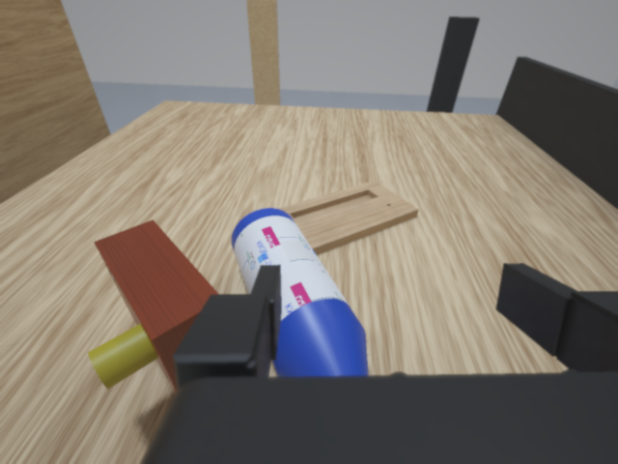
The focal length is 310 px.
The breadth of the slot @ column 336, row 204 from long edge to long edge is 0.022 m.
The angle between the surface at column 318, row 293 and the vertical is 78°.
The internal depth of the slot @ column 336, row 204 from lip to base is 0.009 m.
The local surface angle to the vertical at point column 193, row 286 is 90°.
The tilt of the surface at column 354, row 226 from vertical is 89°.
